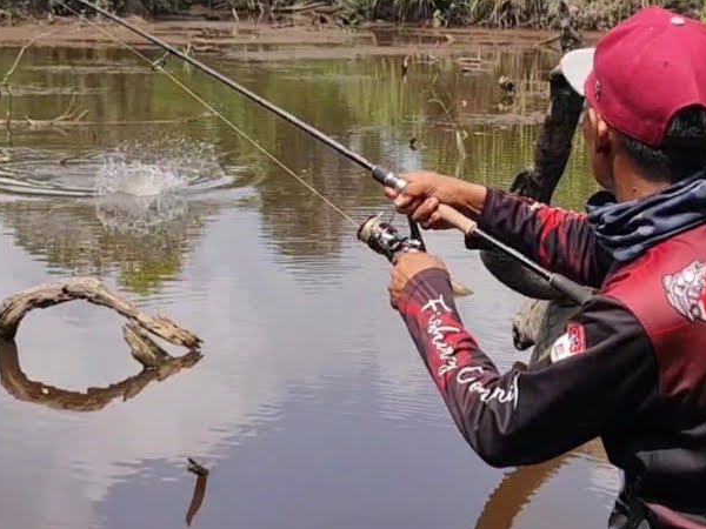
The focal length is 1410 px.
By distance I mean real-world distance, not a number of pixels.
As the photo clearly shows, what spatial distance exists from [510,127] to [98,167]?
515cm

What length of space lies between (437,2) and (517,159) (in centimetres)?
1777

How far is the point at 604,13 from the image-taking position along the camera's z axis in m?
27.4

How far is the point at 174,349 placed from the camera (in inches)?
274

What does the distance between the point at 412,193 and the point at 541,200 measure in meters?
1.55

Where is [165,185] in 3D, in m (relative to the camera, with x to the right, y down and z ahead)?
(-1.54, -0.65, 11.52)

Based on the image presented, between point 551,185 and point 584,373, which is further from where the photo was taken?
point 551,185

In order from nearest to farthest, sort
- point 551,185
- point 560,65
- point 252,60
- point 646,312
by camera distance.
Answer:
point 646,312 < point 560,65 < point 551,185 < point 252,60

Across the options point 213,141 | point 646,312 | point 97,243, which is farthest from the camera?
point 213,141

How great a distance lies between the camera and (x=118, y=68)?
887 inches

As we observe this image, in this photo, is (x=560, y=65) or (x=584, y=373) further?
(x=560, y=65)

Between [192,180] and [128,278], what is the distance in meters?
3.38

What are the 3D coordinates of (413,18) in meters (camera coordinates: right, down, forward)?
(1.34, -5.46, 31.30)

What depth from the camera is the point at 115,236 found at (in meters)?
9.65

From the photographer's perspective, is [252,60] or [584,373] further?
[252,60]

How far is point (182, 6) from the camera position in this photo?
111ft

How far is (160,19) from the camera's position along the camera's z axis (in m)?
31.7

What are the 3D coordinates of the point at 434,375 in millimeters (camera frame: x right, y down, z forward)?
(140, 192, 2472)

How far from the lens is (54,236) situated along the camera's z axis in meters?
9.54

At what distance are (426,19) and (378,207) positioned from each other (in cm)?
2092

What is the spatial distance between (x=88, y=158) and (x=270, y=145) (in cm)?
213

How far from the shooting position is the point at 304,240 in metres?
9.68

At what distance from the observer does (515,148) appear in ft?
46.0
